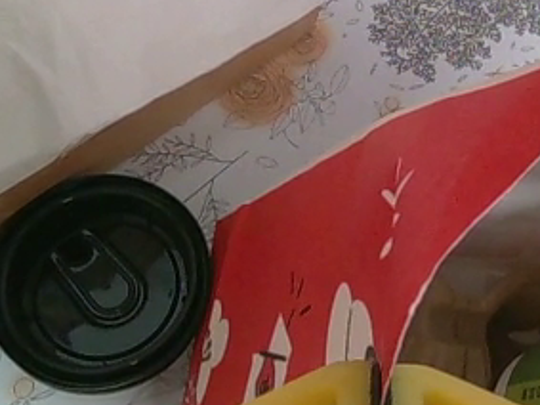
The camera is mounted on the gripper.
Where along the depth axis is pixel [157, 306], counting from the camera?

340 millimetres.

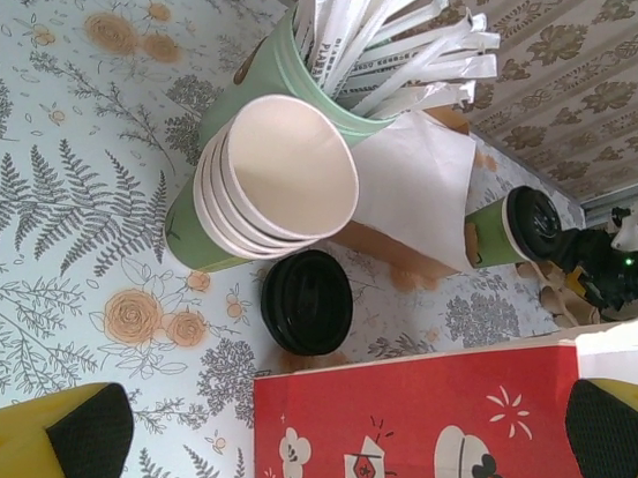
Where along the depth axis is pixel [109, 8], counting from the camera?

390 millimetres.

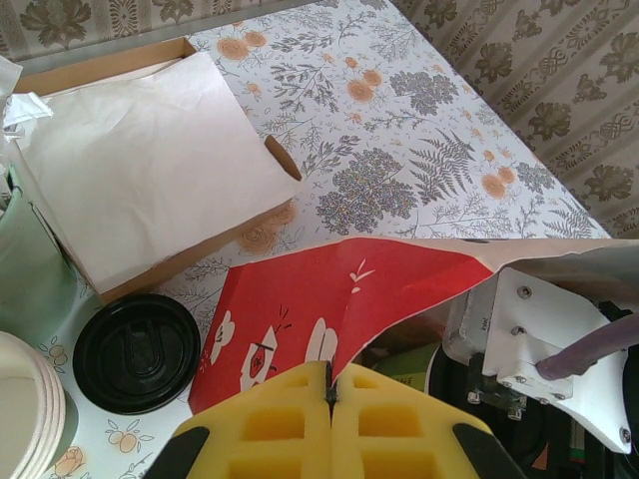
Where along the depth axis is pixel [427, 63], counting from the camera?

642 millimetres.

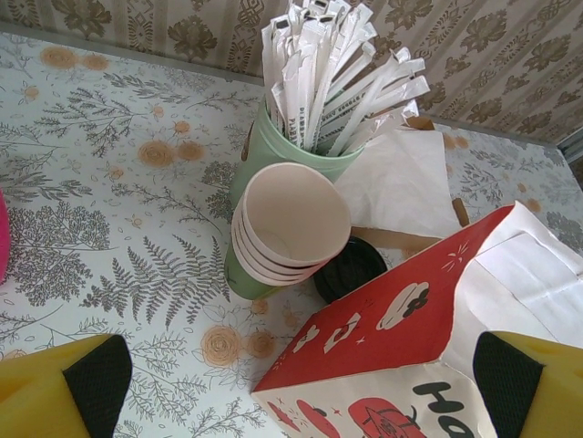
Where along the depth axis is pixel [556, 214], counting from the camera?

665 millimetres.

